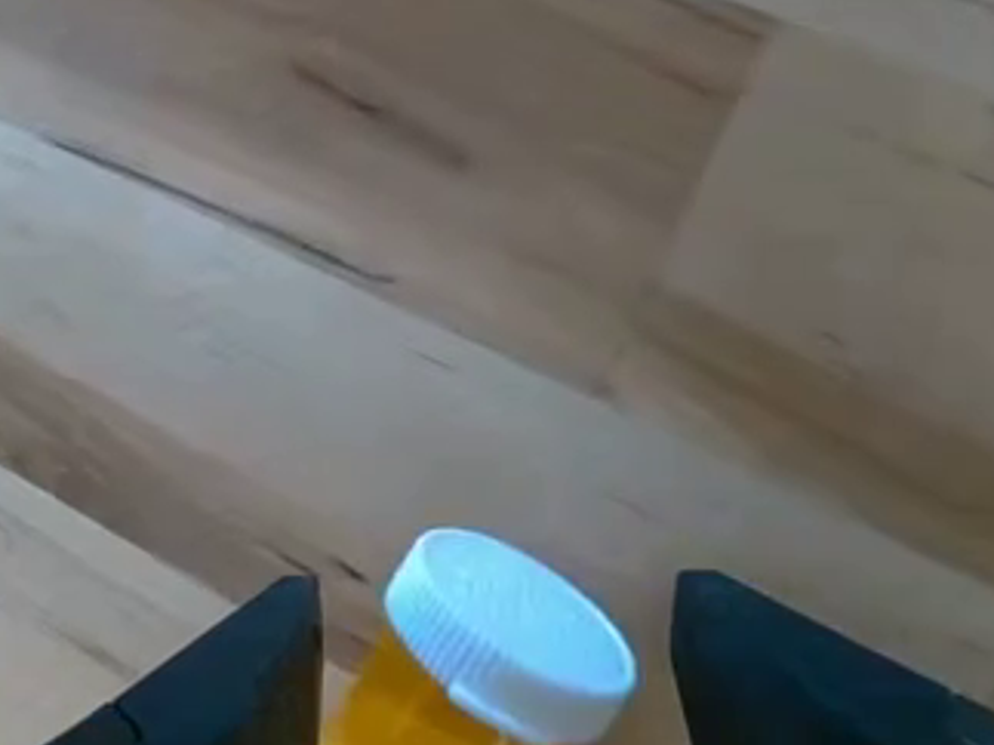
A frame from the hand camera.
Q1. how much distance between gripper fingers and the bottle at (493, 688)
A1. 0.009 m

